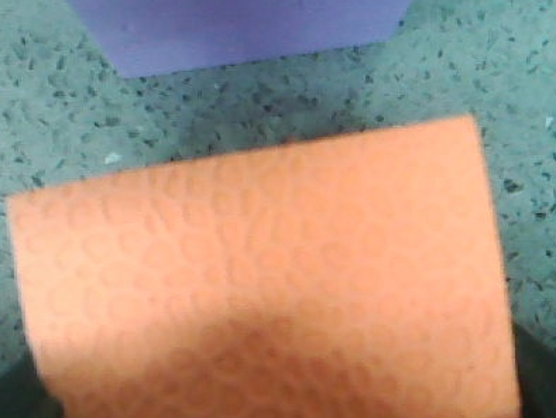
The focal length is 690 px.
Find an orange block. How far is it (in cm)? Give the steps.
Position in the image: (271, 342)
Edges: (64, 404), (510, 335)
Span in pixels = sqrt((510 - 64)^2 + (404 - 335)^2) = 451 px
True span ≈ 5.6 cm
Distance = focal length * true span / span in pixels = 690 * 5.6 / 451 = 8.6 cm
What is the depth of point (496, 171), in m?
0.148
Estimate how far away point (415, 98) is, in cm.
14.9
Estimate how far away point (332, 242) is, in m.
0.086
